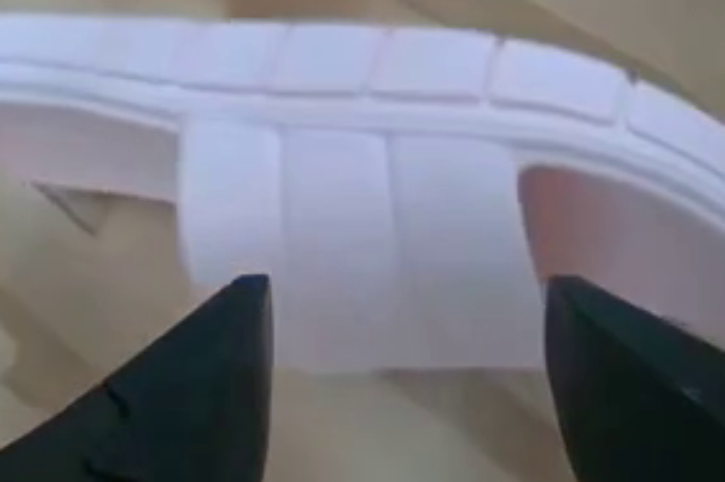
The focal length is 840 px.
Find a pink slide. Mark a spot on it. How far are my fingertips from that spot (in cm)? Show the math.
Where the fingertips would meet: pixel (430, 307), depth ≈ 10.9 cm
Pink slide: pixel (408, 167), depth ≈ 16.0 cm
Ahead = object depth − fingertip depth = 16.0 − 10.9 = 5.1 cm
Right of the fingertips ≈ 0.1 cm
Down from the fingertips ≈ -1.8 cm
Straight-line distance = √(ahead² + right² + down²) = √(5.1² + 0.1² + (-1.8)²) = 5.4 cm
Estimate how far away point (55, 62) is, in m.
0.20
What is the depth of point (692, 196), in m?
0.15
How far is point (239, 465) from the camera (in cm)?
8.7
